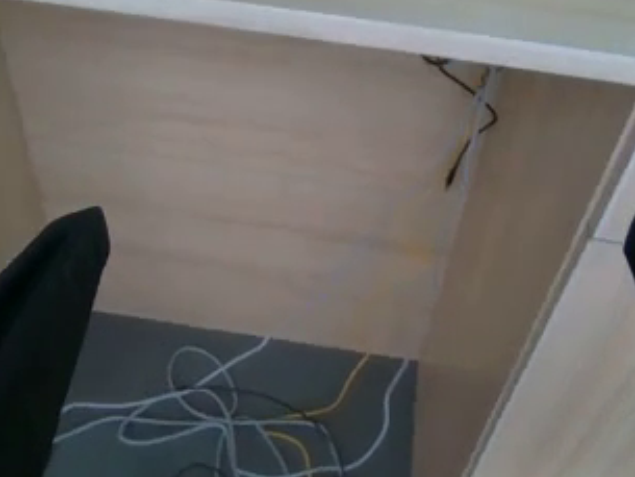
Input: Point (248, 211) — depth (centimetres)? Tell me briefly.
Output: 118.8 centimeters or so.
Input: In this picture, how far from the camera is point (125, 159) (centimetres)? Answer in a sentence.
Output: That's 114.8 centimeters.
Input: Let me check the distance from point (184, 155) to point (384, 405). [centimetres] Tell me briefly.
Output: Roughly 59.8 centimeters in a straight line.
